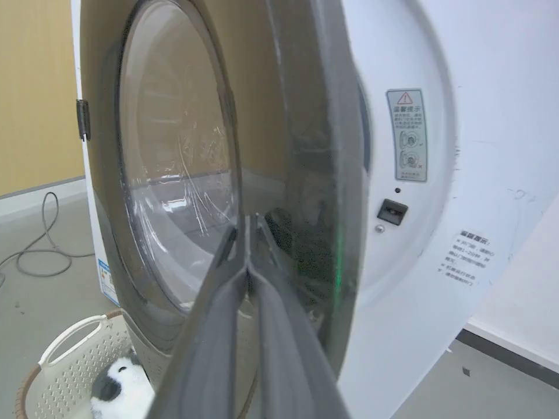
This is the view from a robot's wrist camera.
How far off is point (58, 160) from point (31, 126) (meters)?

Just about 0.152 m.

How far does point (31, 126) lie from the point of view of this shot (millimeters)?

About 822 mm from the camera.

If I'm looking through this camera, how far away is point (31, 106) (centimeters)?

Estimated at 80.0 cm.

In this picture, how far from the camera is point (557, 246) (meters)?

Point (557, 246) sits about 0.670 m away.

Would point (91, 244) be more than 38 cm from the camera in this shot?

Yes

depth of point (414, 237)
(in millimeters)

It's roughly 295 mm from the lens.

